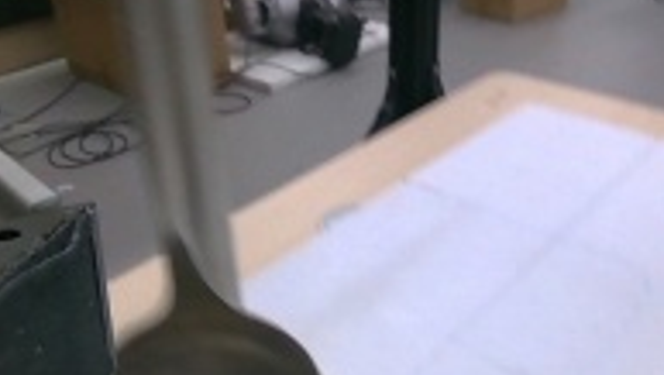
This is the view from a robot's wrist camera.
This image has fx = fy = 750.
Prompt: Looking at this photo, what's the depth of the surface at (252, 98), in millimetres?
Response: Close to 2409mm.

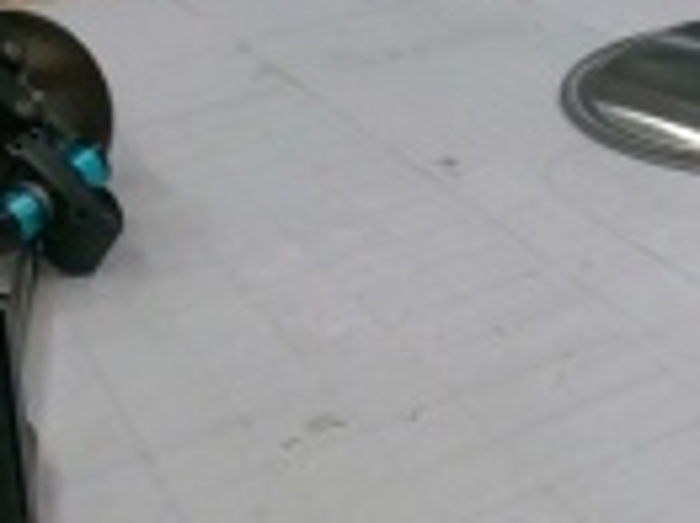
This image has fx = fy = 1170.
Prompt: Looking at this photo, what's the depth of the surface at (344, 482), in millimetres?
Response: Close to 250mm.

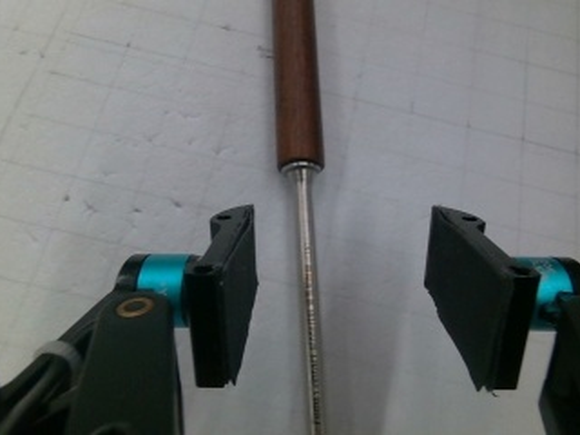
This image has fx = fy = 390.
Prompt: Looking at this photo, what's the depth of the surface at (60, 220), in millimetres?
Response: Close to 141mm.

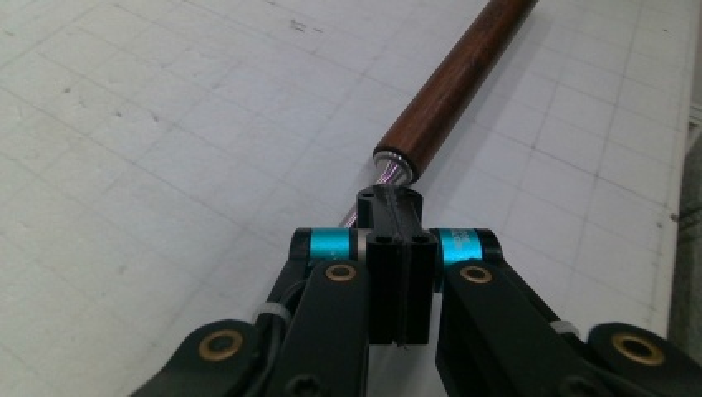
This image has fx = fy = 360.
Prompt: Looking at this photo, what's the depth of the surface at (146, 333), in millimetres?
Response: Close to 97mm.

